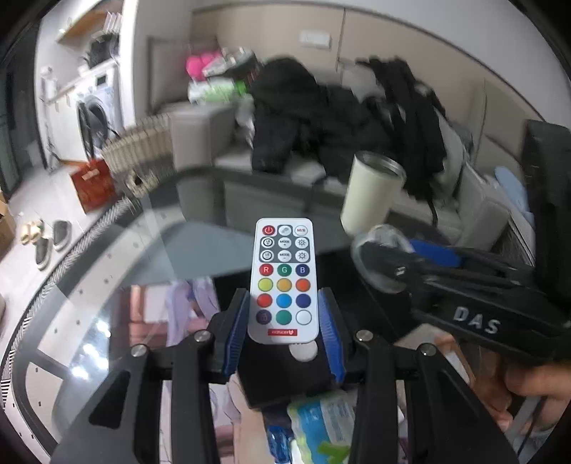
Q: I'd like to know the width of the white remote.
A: 39 mm.
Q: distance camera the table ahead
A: 347 mm.
